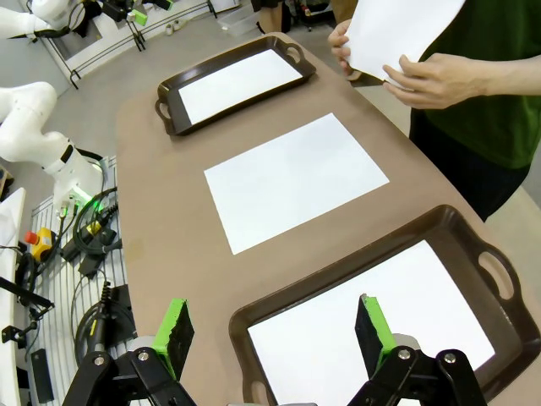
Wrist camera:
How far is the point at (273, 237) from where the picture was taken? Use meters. About 0.490 m from the camera.
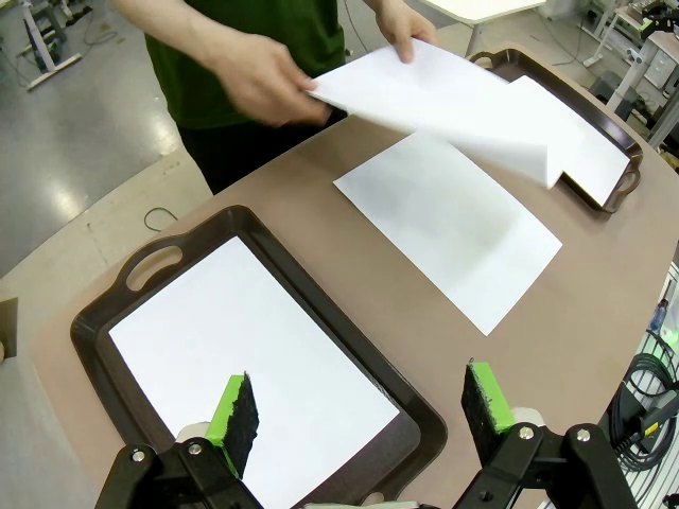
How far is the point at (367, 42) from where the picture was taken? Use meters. About 2.095 m from the camera.
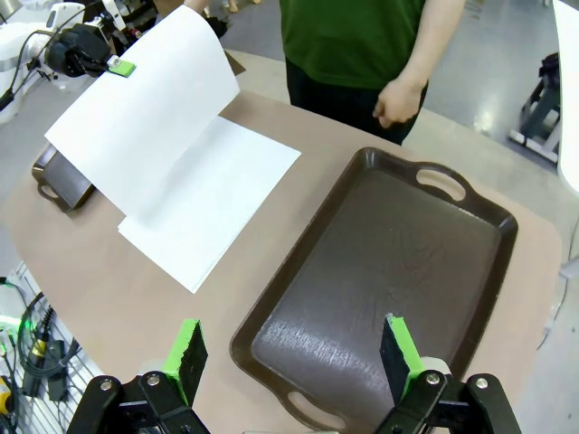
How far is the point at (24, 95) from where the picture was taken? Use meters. About 2.943 m from the camera.
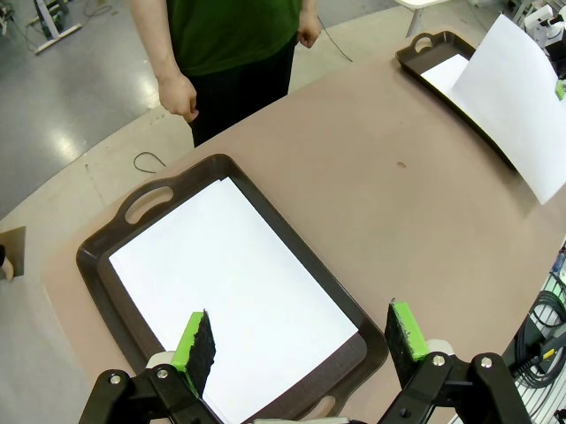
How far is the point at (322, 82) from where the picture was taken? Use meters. About 0.594 m from the camera.
